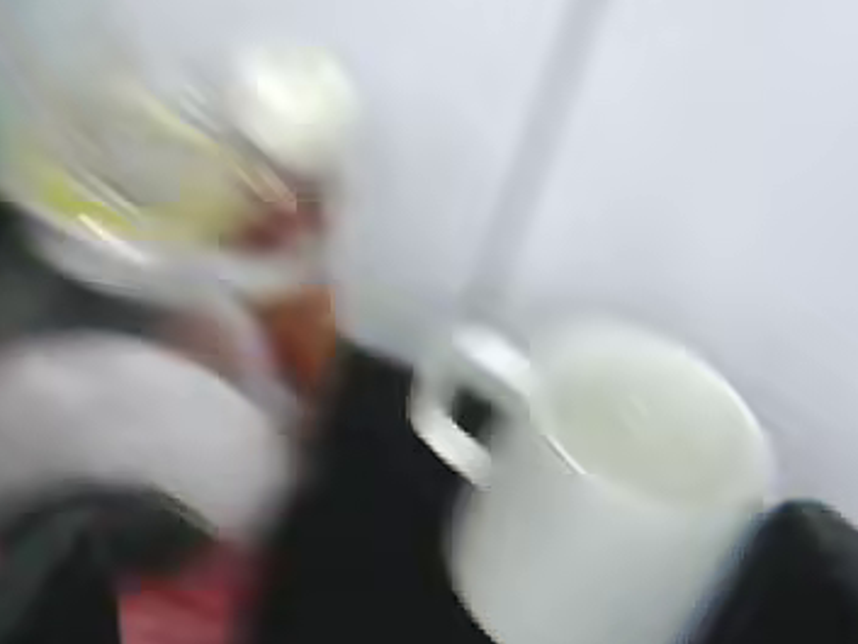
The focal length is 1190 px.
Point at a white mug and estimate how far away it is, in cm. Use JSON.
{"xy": [623, 479], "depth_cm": 37.4}
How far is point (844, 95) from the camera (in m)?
0.41
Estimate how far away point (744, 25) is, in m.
0.41
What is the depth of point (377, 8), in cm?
44.4
